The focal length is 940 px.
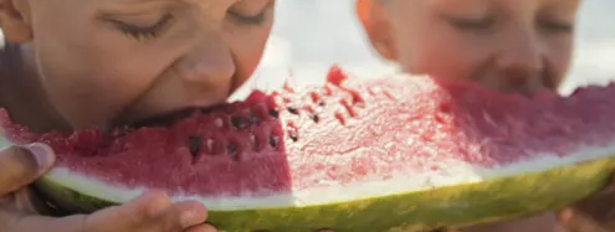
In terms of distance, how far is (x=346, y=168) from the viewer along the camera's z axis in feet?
6.03

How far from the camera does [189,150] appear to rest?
181 cm

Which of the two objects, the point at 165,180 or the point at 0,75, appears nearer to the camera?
the point at 165,180

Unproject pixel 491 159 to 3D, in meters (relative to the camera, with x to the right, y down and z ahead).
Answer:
(0.38, 0.09, 1.92)

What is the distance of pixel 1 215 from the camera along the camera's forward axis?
147cm

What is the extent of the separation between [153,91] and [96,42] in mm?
150

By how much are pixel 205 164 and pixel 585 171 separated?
0.82m

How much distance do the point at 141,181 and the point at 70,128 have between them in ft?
1.26

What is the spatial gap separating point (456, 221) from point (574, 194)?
1.20ft

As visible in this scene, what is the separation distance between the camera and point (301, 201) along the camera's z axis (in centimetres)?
164

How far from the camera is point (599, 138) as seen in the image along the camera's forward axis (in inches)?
83.9

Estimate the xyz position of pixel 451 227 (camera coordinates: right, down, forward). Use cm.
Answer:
(29, 22, 187)

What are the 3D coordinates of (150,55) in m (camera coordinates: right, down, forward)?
(-0.29, -0.11, 1.74)

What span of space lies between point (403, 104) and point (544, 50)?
517 millimetres

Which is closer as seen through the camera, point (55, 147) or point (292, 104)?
point (55, 147)

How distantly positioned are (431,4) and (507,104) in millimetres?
435

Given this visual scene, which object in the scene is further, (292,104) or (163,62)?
(292,104)

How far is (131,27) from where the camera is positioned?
1.73 meters

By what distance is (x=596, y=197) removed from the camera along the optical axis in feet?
8.07

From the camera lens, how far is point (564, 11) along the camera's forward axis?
2.54 metres

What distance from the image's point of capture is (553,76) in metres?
2.51
